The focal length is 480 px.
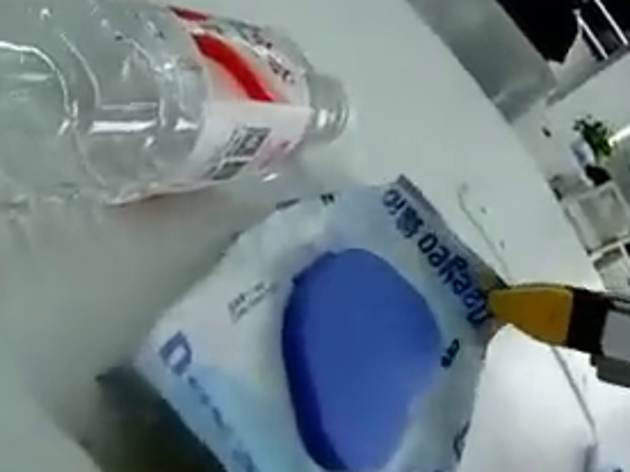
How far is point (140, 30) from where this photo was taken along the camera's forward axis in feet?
0.37

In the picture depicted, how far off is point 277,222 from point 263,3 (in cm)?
22.9

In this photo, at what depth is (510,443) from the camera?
10.14 inches

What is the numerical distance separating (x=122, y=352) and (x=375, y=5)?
606mm

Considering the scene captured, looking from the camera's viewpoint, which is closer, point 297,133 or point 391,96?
point 297,133

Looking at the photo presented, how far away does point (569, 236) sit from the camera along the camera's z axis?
0.80 metres

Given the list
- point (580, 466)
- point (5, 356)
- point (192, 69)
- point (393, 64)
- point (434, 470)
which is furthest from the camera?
point (393, 64)

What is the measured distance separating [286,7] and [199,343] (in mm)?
310

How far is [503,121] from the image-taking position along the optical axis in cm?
84.5

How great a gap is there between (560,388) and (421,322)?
248 mm

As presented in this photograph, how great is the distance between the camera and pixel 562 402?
0.36 m

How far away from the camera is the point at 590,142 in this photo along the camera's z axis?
3.09m

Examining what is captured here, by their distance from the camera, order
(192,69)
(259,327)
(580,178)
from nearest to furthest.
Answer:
(192,69) → (259,327) → (580,178)

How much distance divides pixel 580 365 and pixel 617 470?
15.8 cm

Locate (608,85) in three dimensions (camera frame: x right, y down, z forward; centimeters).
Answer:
(321.8, -169.0, 436.4)

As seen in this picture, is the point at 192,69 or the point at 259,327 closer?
the point at 192,69

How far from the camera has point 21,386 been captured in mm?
98

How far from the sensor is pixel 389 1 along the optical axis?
27.54 inches

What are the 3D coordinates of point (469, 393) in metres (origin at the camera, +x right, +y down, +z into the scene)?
(0.075, 0.072, 0.212)

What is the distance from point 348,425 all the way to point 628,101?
18.610ft

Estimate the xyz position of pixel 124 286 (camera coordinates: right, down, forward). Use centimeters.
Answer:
(-5.6, 1.4, 13.5)

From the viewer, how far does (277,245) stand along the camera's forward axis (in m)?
0.17

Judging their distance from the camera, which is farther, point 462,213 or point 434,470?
point 462,213
